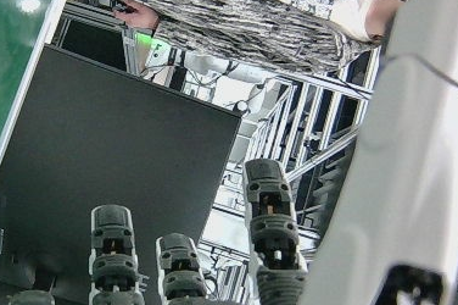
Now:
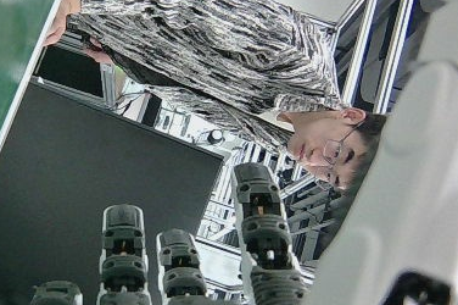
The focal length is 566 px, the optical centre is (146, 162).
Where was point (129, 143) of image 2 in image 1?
[148, 105]
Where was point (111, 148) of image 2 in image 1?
[130, 110]
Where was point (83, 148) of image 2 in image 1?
[103, 111]
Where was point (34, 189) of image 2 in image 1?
[58, 153]
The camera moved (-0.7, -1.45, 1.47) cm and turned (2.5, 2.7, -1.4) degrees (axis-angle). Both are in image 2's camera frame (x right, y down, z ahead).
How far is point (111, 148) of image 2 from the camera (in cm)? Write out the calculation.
In image 1: (130, 110)
Lens distortion: small
With the camera's turn undone = (130, 110) rotated by (-2.5, -2.7, 1.4) degrees = (104, 134)
Shift in y = 134 - 148 = -14 px
Pixels from centre = 134 - 162 = -28 px
Depth = (focal length * move down - pixels from centre * move ahead) / shift = (566 * (-1.45) - (-28) * 1.47) / (-14) = (-820.7 - (-41.16)) / (-14) = -779.54 / (-14) = 55.7 cm
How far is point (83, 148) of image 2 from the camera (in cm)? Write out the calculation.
In image 1: (103, 111)
Lens distortion: small
With the camera's turn undone = (103, 111) rotated by (-2.5, -2.7, 1.4) degrees = (77, 134)
Shift in y = 134 - 148 = -14 px
Pixels from centre = 134 - 162 = -28 px
Depth = (focal length * move down - pixels from centre * move ahead) / shift = (566 * (-1.45) - (-28) * 1.47) / (-14) = (-820.7 - (-41.16)) / (-14) = -779.54 / (-14) = 55.7 cm
